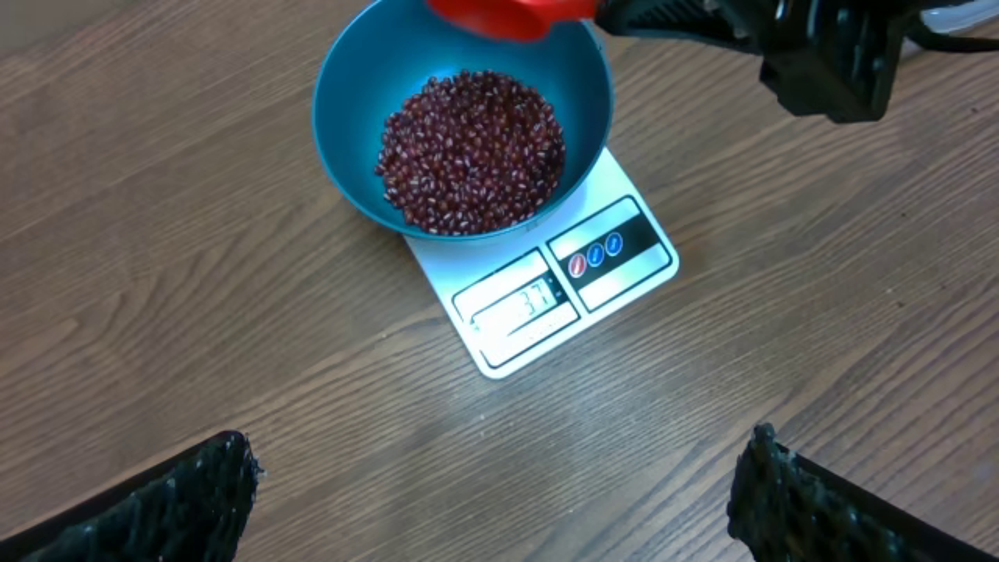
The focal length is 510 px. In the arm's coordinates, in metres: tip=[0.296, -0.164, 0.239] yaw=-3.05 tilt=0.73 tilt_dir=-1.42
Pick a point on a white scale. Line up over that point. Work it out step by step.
White scale: at (528, 286)
Spot straight below the gripper: (517, 437)
Gap right in the picture: about 0.007 m
Gap up in the picture: about 0.097 m
Picture right, in the arm's axes = (cos(yaw), sin(yaw)) = (cos(-3.05), sin(-3.05)) = (-0.996, -0.091)
Picture up, in the arm's axes = (-sin(yaw), cos(yaw)) = (0.091, -0.996)
Move = gap right * picture right + gap up * picture up = 0.007 * (-0.996, -0.091) + 0.097 * (0.091, -0.996) = (0.002, -0.097) m
New position = tip + move = (0.296, -0.164) + (0.002, -0.097) = (0.298, -0.261) m
Distance to move = sqrt(0.002^2 + (-0.097)^2) = 0.097 m
Lined up before the move (within 0.02 m)? 0.097 >= 0.02, so no
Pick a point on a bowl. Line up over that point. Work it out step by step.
Bowl: at (397, 47)
Spot straight below the gripper: (517, 437)
Gap right in the picture: about -0.077 m
Gap up in the picture: about 0.240 m
Picture right, in the arm's axes = (cos(yaw), sin(yaw)) = (cos(-3.05), sin(-3.05)) = (-0.996, -0.091)
Picture up, in the arm's axes = (-sin(yaw), cos(yaw)) = (0.091, -0.996)
Move = gap right * picture right + gap up * picture up = -0.077 * (-0.996, -0.091) + 0.240 * (0.091, -0.996) = (0.099, -0.232) m
New position = tip + move = (0.296, -0.164) + (0.099, -0.232) = (0.395, -0.396) m
Distance to move = sqrt(0.099^2 + (-0.232)^2) = 0.252 m
Lined up before the move (within 0.02 m)? 0.252 >= 0.02, so no
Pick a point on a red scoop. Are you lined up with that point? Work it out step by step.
Red scoop: at (511, 28)
Spot straight below the gripper: (517, 437)
Gap right in the picture: about -0.002 m
Gap up in the picture: about 0.199 m
Picture right, in the arm's axes = (cos(yaw), sin(yaw)) = (cos(-3.05), sin(-3.05)) = (-0.996, -0.091)
Picture up, in the arm's axes = (-sin(yaw), cos(yaw)) = (0.091, -0.996)
Move = gap right * picture right + gap up * picture up = -0.002 * (-0.996, -0.091) + 0.199 * (0.091, -0.996) = (0.020, -0.198) m
New position = tip + move = (0.296, -0.164) + (0.020, -0.198) = (0.316, -0.362) m
Distance to move = sqrt(0.020^2 + (-0.198)^2) = 0.199 m
Lined up (within 0.02 m)? 0.199 >= 0.02, so no
